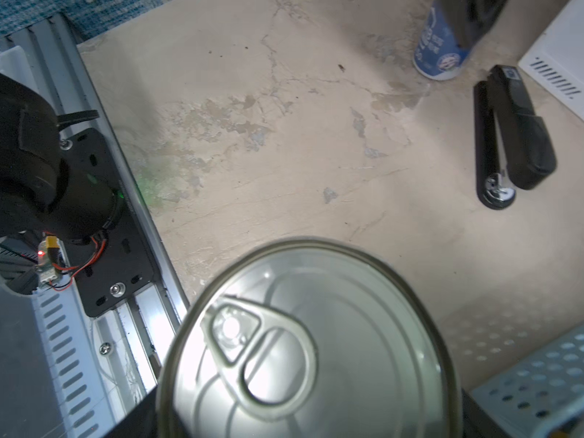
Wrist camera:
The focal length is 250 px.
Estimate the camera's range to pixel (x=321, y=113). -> 12.1 in.
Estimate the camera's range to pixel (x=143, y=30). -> 14.6 in.
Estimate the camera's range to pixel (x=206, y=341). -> 2.7 in.
